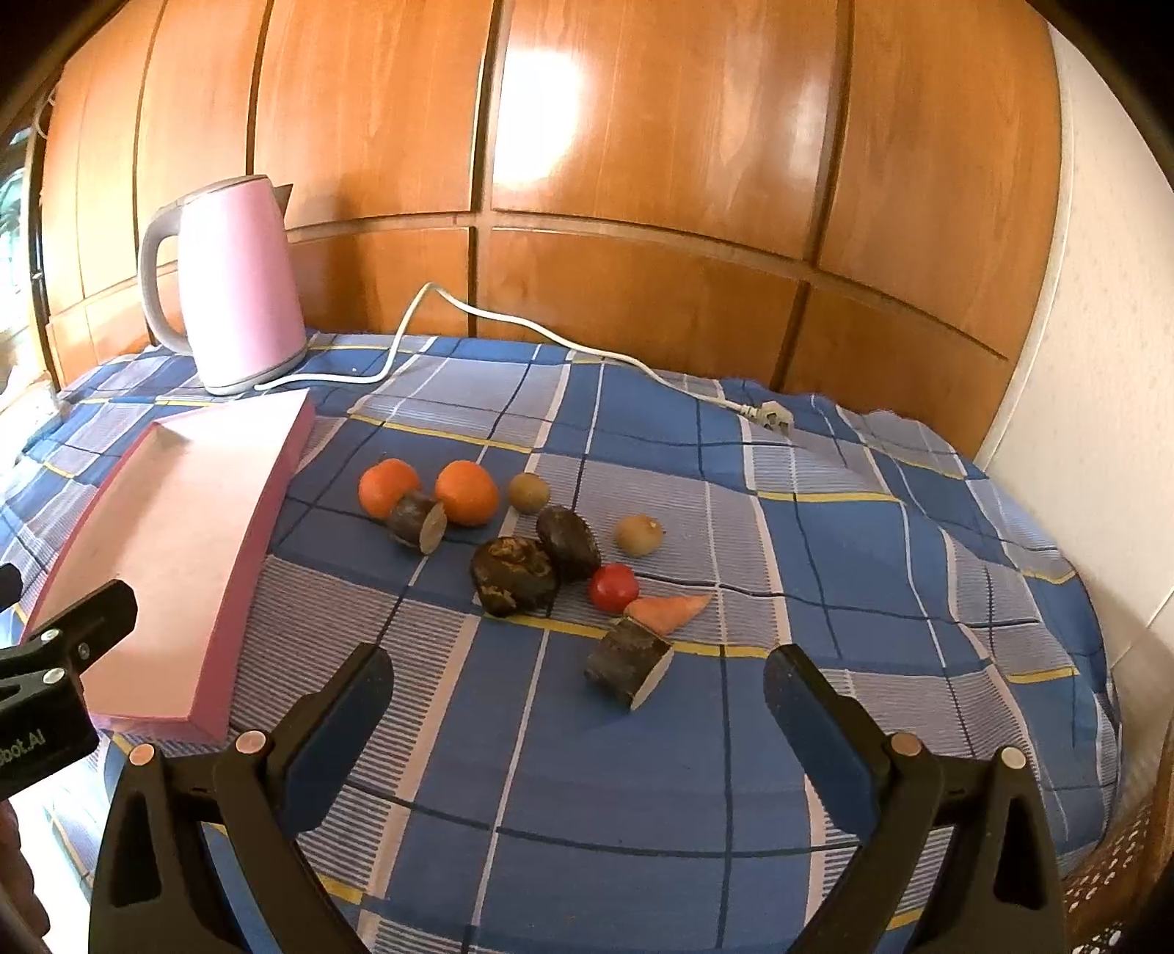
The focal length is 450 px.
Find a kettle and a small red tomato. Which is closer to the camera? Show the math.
Kettle: at (238, 293), depth ≈ 32.9 cm
Small red tomato: at (613, 588), depth ≈ 22.8 cm
Comparison: 22.8 < 32.9
Closer: small red tomato
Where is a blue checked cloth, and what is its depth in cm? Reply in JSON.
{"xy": [507, 809], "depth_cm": 14.7}
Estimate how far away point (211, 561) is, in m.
0.211
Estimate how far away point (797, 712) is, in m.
0.085
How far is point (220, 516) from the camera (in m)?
0.241
